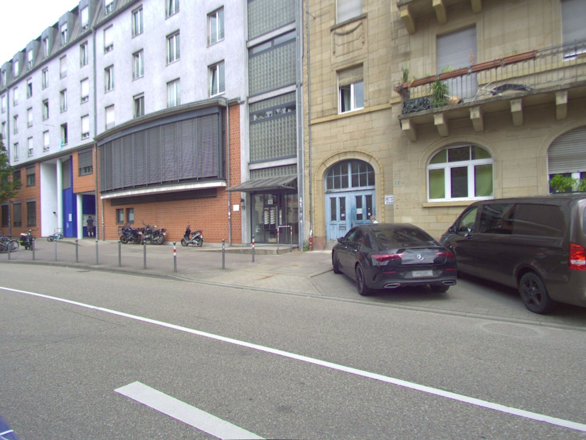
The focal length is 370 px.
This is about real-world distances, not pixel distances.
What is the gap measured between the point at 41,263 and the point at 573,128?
19446mm

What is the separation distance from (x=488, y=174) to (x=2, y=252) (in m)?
23.2

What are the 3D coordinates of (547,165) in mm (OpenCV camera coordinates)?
(7276, -1510, 11066)

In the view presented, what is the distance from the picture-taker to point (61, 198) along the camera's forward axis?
99.7 ft

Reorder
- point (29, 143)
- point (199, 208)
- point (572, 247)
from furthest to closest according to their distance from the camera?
point (29, 143) > point (199, 208) > point (572, 247)

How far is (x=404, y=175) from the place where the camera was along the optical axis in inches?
523

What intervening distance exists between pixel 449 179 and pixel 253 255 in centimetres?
735

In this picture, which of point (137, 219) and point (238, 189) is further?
point (137, 219)

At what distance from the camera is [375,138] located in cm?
1421

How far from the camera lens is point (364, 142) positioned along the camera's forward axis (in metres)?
14.5

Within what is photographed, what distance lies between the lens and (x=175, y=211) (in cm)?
2104

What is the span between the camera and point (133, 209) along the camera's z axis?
2340 centimetres

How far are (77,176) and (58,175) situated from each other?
13.4 ft

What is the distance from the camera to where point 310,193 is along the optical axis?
52.2 feet

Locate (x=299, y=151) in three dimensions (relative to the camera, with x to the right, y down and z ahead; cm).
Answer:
(24, -294, 1618)

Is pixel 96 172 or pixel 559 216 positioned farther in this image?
pixel 96 172

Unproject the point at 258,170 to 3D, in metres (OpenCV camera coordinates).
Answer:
(-1.75, -2.41, 18.14)

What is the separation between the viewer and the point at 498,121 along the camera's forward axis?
462 inches

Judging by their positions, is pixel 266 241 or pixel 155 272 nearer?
pixel 155 272

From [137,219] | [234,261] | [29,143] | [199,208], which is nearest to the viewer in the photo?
[234,261]

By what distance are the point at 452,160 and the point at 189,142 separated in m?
12.7

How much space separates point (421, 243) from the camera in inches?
276

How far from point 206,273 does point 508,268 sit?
7355mm
